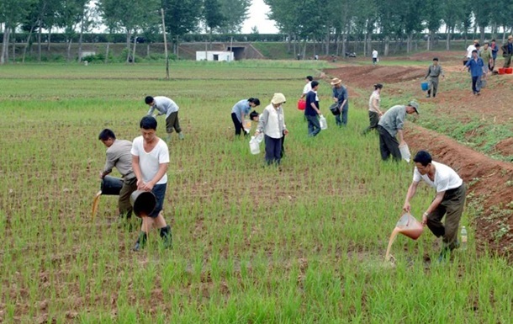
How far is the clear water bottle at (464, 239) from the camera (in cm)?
792.4
